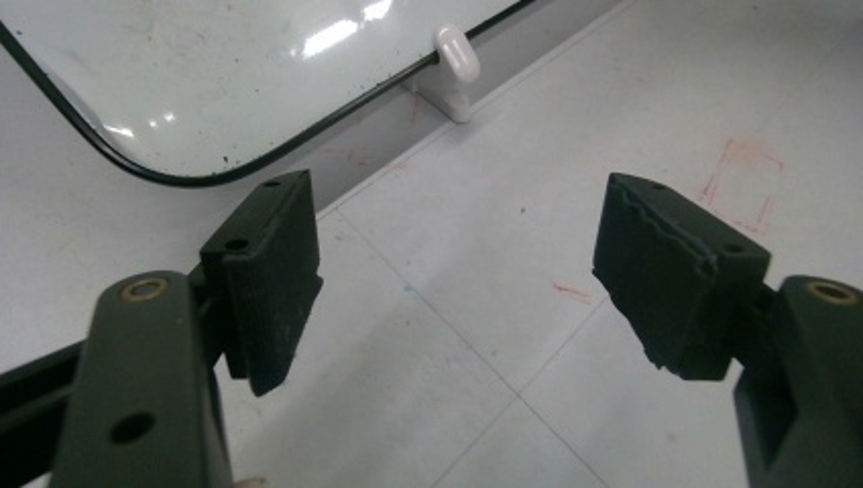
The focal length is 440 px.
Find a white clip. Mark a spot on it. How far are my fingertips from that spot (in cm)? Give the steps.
Where the fingertips would meet: pixel (451, 224), depth: about 10.8 cm
White clip: pixel (442, 80), depth: about 17.6 cm
Forward = object depth - fingertip depth = 17.6 - 10.8 = 6.8 cm
Right of the fingertips: about 0.0 cm
Down from the fingertips: about -6.1 cm
Straight-line distance = sqrt(forward^2 + right^2 + down^2) = sqrt(6.8^2 + 0.0^2 + (-6.1)^2) = 9.1 cm
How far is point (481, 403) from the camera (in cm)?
13.6
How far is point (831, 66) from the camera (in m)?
0.226
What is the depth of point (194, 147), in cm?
13.0
